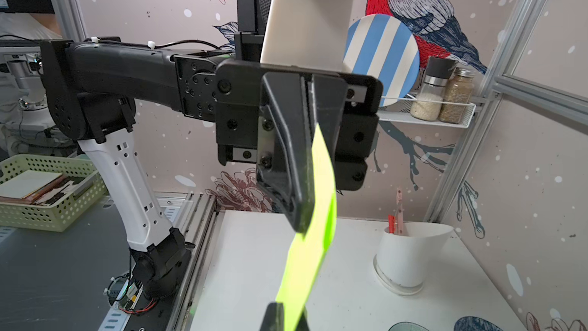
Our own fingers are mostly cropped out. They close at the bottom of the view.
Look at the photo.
Operator: Lateral offset, tool tip to the paper at <310, 243> in centimeters? No need to be exact.
Robot: 1 centimeter to the right
Operator: Tell me the distance between the camera and the paper at <310, 243>.
[a] 9 centimeters
[b] 4 centimeters
[c] 2 centimeters
[d] 1 centimeter
Robot: a
Operator: Along the gripper frame's vertical axis, how far is the paper at <310, 243> from where the gripper points?
[a] 3 centimeters down
[b] 3 centimeters up
Robot: b
